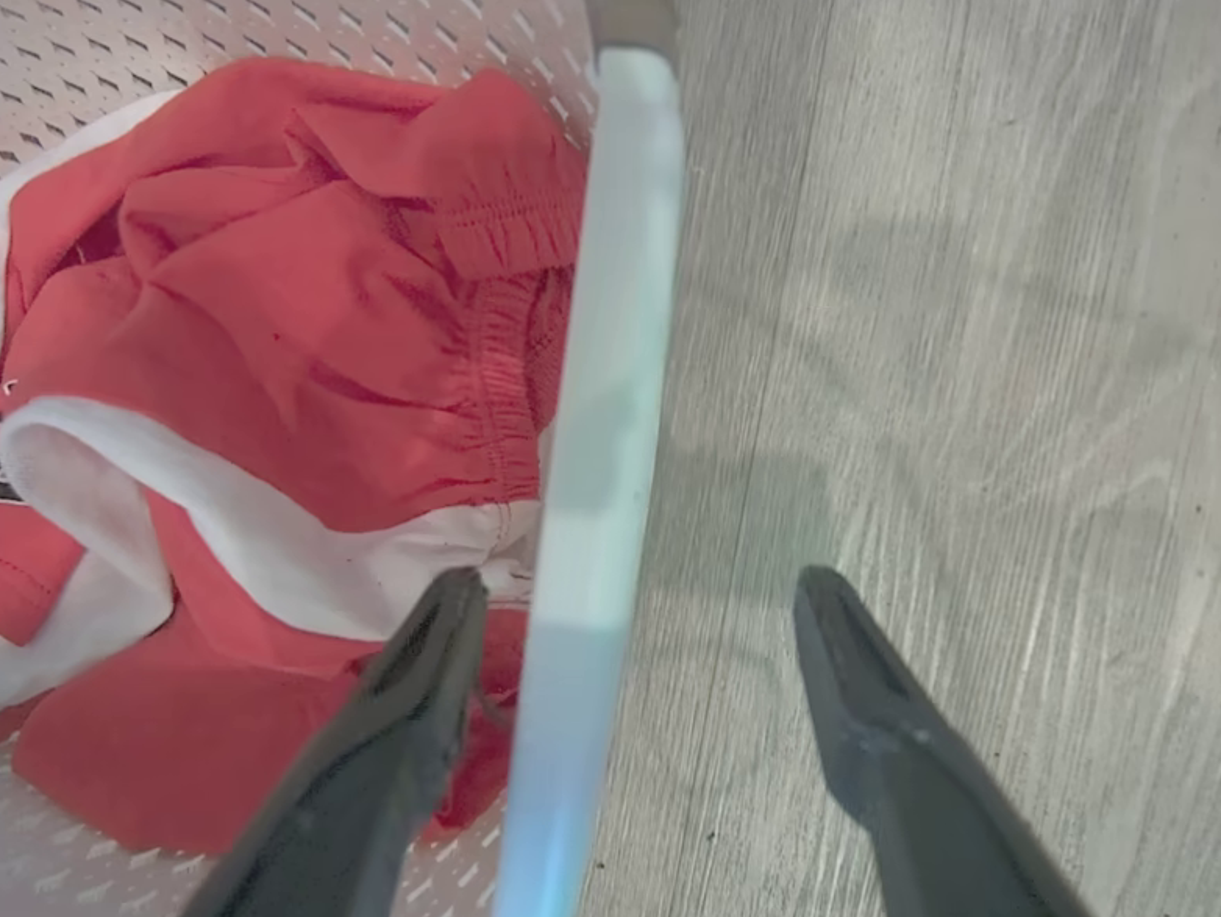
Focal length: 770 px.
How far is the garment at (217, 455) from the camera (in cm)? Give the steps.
Real size: about 19.9 cm
Edges: (165, 845), (270, 60)
Size in pixels = sqrt((270 - 165)^2 + (845 - 60)^2) = 792 px
Distance = focal length * real size / size in pixels = 770 * 19.9 / 792 = 19.3 cm
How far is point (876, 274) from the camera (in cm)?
22.8
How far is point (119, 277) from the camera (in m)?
0.205
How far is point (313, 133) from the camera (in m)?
0.196
